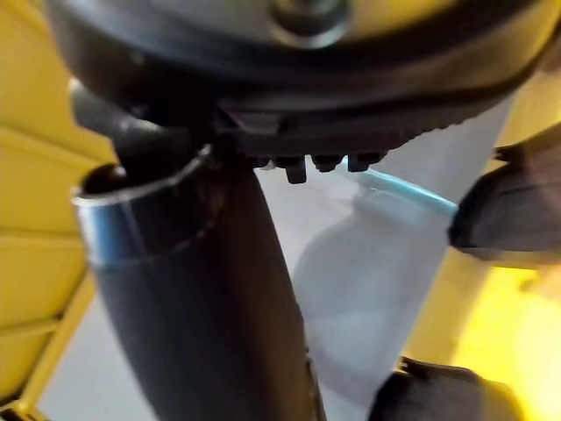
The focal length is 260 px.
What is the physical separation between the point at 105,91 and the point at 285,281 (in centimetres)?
5.4

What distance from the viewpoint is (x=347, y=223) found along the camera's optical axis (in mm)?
871

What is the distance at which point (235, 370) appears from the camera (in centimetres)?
5.4

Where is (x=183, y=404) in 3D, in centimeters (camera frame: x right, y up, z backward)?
(-2.0, -3.7, -5.2)

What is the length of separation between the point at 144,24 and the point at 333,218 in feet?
2.81

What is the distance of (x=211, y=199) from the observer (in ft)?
0.16

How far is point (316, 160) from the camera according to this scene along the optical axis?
0.347 ft

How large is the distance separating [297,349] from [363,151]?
0.200 feet

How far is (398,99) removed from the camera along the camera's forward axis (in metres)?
0.04

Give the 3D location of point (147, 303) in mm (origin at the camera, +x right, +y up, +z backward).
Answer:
(-24, -15, -46)

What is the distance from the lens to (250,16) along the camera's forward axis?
0.138 ft

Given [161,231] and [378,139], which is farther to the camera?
[378,139]

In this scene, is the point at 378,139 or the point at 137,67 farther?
the point at 378,139

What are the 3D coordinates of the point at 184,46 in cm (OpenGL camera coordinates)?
(-1.5, 2.5, -3.8)

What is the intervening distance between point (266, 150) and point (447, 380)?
324mm

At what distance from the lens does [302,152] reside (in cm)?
6.7

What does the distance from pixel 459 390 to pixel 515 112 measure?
0.50 meters

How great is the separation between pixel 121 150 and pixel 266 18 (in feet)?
0.11

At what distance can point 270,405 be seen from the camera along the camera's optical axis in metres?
0.07

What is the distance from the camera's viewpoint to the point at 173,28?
38mm
